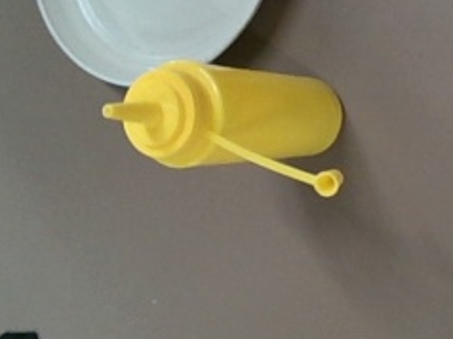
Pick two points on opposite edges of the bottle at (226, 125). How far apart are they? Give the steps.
Real span: about 4.4 cm
Opposite edges: (219, 165), (236, 69)
Apparent span = sqrt((236 - 219)^2 + (165 - 69)^2) = 97 px
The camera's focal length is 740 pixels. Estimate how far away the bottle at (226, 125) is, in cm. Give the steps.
Distance from the camera = focal length * real span / apparent span = 740 * 4.4 / 97 = 33.6 cm
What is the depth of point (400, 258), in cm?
41.3
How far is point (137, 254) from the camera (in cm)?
49.4
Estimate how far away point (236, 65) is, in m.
0.465
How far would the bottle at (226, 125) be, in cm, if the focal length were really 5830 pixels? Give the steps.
Distance from the camera = focal length * real span / apparent span = 5830 * 4.4 / 97 = 264.5 cm
